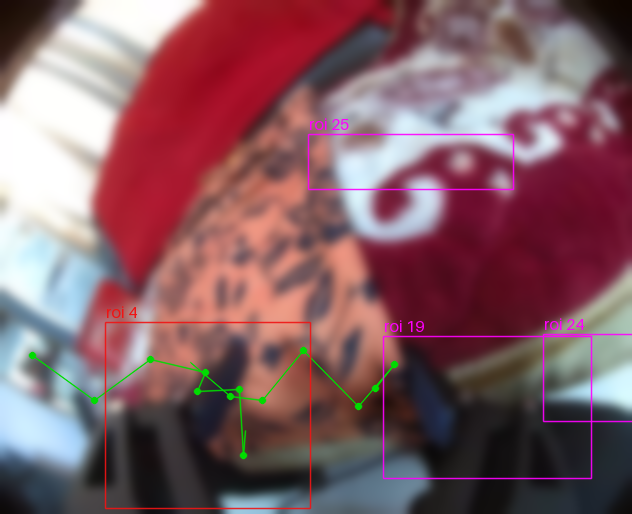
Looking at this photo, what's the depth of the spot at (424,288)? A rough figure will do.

5 inches

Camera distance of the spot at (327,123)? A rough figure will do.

9 inches

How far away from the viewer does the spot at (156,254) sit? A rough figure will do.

28 inches

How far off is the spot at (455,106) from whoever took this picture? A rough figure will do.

5 inches

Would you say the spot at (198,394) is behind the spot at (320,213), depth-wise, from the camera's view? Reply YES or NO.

NO

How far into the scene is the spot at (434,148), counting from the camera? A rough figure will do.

5 inches

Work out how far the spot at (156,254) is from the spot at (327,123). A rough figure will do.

30 inches

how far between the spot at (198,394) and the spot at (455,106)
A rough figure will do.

9 inches

